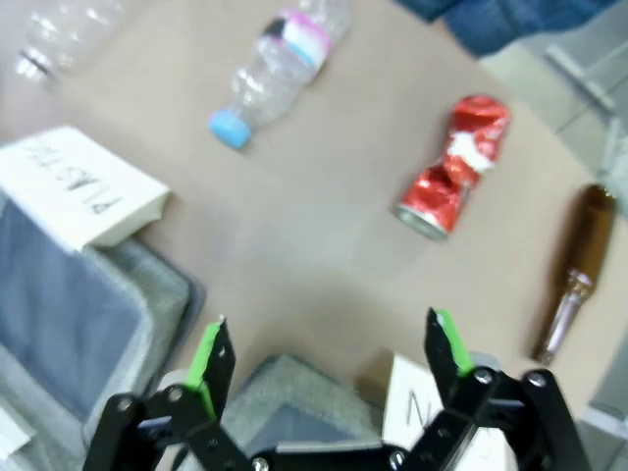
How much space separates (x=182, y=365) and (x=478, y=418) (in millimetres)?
266

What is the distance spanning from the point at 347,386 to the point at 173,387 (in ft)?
0.739

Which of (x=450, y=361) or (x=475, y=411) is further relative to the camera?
(x=450, y=361)

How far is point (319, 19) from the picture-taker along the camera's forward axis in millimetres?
264

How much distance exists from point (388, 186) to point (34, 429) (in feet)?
1.341

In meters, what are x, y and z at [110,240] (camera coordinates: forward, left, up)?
(0.222, 0.141, 0.001)

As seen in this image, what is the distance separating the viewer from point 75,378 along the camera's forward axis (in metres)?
0.274

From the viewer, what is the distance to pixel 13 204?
26.4cm

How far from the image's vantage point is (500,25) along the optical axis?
31.6 centimetres

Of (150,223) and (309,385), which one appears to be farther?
(150,223)

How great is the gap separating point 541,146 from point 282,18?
29.0cm

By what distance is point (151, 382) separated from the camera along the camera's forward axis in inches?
9.43

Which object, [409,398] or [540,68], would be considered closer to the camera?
[409,398]

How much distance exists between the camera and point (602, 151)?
138.4 cm

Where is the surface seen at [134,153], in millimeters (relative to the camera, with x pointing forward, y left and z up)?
(290, 161, 80)

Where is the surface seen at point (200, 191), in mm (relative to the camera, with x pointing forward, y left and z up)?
(294, 96, 43)

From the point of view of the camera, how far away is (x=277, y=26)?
251mm

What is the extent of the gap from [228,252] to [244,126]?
104 mm

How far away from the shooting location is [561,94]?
4.452 ft

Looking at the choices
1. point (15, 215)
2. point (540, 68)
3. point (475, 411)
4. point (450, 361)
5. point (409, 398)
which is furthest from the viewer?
point (540, 68)

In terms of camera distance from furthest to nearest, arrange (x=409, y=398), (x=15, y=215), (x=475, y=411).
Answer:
(x=15, y=215), (x=409, y=398), (x=475, y=411)

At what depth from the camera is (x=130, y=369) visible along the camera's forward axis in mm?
188

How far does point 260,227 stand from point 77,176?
0.507ft
